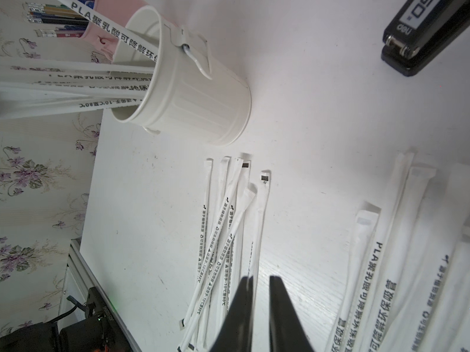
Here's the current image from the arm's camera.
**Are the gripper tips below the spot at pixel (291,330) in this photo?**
No.

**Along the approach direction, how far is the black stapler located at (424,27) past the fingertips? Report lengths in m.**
The black stapler located at (424,27): 0.087 metres.

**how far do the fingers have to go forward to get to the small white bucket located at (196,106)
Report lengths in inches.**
I'd say 5.0 inches.

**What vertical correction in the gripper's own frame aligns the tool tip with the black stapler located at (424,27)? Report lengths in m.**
The up/down offset of the black stapler located at (424,27) from the tool axis, in the gripper's own frame, is 0.110 metres up.

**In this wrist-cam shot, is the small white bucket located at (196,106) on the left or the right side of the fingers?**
From what I can see, left.

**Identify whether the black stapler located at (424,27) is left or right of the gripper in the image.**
The answer is right.

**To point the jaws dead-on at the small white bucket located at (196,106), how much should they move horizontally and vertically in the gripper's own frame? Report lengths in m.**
The gripper should go 0.057 metres to the left and 0.058 metres up.

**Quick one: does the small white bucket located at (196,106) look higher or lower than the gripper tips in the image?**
The small white bucket located at (196,106) is higher in the image.

